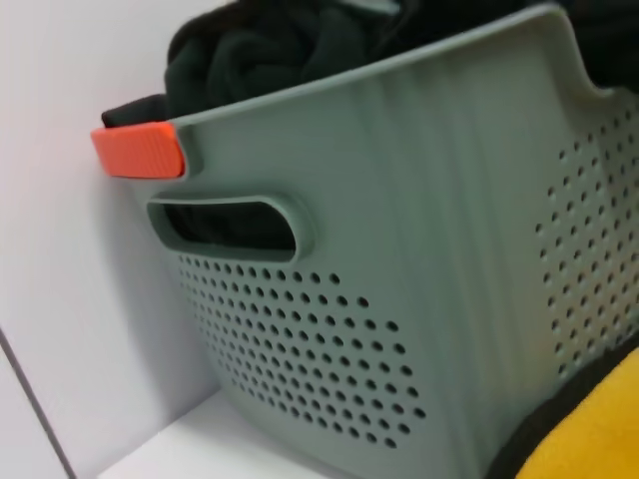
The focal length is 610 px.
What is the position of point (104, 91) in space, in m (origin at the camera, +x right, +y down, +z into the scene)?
(-0.136, -0.099, 0.400)

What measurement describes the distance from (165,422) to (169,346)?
0.06 metres

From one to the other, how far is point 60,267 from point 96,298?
0.111 ft

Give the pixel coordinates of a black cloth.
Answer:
[271, 51]

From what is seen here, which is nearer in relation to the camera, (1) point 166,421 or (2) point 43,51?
(2) point 43,51

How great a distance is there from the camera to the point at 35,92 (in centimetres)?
37.0

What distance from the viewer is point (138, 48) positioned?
0.41 metres

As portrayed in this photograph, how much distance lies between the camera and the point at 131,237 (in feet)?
1.40

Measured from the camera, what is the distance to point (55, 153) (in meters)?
0.38

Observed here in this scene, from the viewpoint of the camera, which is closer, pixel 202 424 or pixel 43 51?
pixel 43 51

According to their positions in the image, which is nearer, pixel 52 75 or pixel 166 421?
pixel 52 75

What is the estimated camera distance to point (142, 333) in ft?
1.46

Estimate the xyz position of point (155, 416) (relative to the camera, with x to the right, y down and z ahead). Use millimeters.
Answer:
(-119, 132, 462)

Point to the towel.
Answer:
(589,439)

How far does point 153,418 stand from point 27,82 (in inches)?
9.94

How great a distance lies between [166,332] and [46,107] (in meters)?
0.18

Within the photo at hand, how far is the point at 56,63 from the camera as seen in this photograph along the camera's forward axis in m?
0.38

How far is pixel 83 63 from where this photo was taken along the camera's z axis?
38.8 cm

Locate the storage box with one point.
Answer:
[419,250]

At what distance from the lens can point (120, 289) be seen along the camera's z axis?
1.400ft
